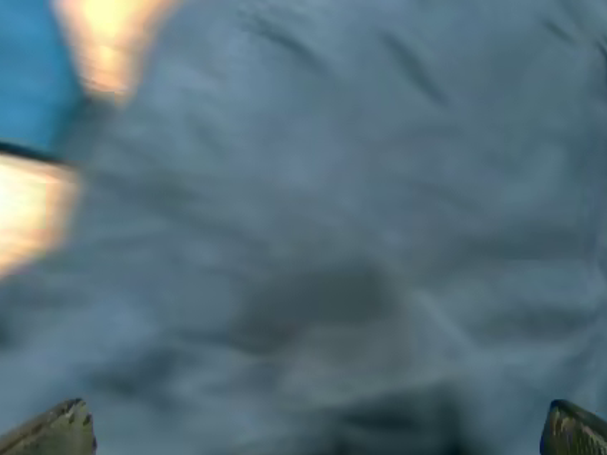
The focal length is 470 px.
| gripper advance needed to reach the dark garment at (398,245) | 6.7 inches |
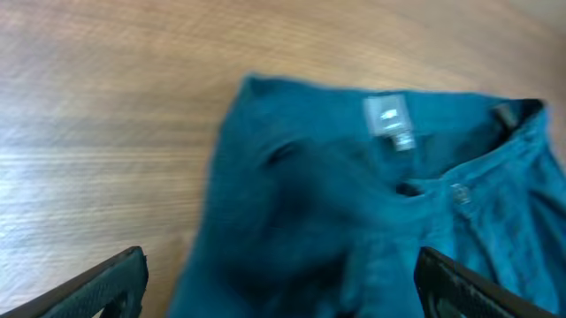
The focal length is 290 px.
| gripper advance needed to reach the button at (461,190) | 5.5 inches |
